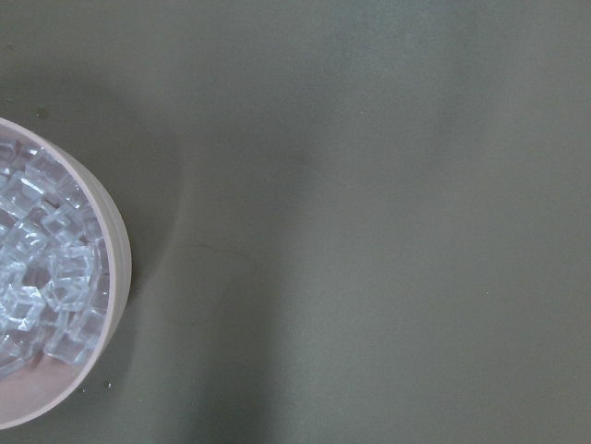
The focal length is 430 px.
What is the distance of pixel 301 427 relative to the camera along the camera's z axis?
0.35m

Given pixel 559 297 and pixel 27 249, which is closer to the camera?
pixel 27 249

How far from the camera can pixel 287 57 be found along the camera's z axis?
333mm

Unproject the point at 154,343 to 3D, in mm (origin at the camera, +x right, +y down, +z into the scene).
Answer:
(-118, 102, 355)

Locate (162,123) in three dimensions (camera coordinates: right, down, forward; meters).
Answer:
(-0.108, -0.078, 0.342)

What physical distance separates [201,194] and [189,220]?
0.076 ft

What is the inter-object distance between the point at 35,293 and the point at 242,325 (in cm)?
15.2

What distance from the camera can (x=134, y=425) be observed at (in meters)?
0.36

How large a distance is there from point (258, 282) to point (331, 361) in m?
0.09

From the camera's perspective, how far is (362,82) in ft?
1.09

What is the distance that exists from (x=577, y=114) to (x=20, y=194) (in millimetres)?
408

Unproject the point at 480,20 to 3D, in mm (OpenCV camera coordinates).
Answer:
(140, -152, 324)

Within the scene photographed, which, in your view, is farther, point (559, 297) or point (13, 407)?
point (559, 297)

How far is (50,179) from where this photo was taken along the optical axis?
0.28 m

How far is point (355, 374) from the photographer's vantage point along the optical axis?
0.35m

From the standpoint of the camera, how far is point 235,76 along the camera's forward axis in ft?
1.10

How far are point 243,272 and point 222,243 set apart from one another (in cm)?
2.9

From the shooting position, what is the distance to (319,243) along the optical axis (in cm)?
34.2

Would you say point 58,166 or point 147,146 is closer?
point 58,166

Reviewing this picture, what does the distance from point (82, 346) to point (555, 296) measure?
1.172 ft

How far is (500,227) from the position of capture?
334 millimetres
